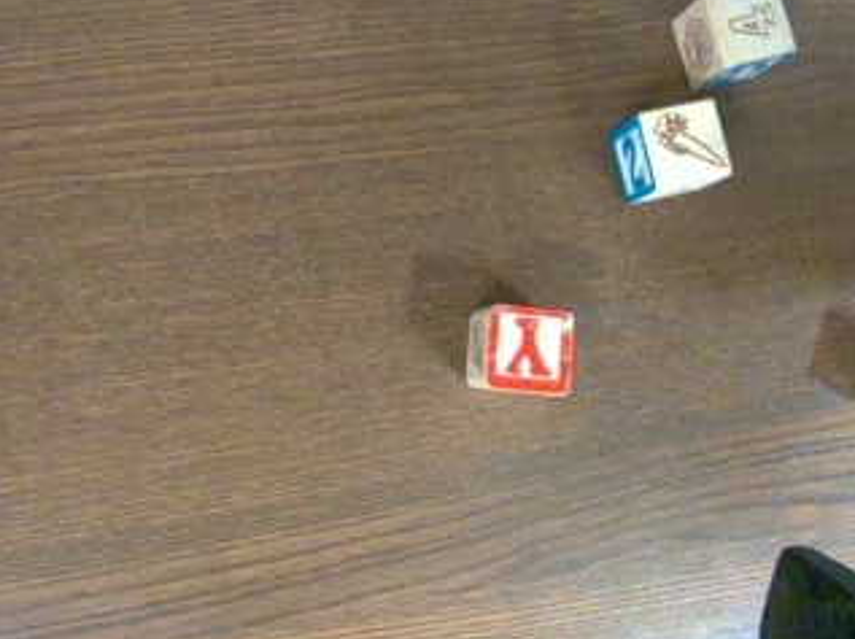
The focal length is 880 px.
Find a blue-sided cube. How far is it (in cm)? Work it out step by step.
Pixel: (670, 149)
Endpoints: (612, 165), (725, 137)
Apparent size = sqrt((725 - 612)^2 + (165 - 137)^2) = 116 px
Actual size: about 4.1 cm
Distance from the camera = focal length * actual size / apparent size = 880 * 4.1 / 116 = 31.1 cm
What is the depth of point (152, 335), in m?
0.334
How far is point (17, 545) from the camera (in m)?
0.323
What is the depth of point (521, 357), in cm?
31.2
